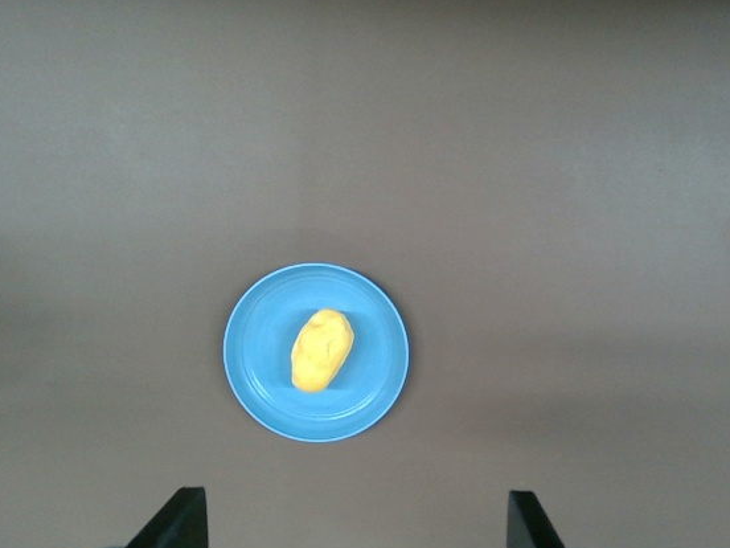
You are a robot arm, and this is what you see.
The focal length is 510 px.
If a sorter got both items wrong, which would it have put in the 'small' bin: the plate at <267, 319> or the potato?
the plate
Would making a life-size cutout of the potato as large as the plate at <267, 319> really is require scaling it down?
no
